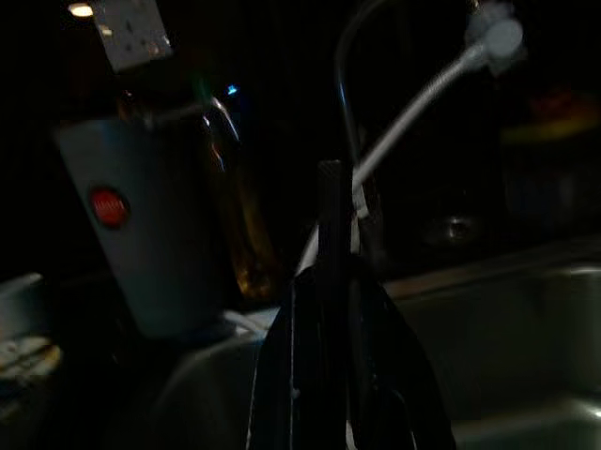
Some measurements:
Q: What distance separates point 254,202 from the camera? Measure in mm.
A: 444 millimeters
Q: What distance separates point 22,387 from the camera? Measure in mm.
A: 258 millimeters
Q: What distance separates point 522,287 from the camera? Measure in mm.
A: 399 millimeters
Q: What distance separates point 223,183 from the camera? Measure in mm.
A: 436 millimeters
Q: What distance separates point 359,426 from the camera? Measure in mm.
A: 65 millimeters
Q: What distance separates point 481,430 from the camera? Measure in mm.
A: 419 millimeters
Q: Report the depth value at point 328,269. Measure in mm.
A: 90 millimeters
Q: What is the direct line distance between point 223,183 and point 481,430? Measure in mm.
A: 401 millimeters
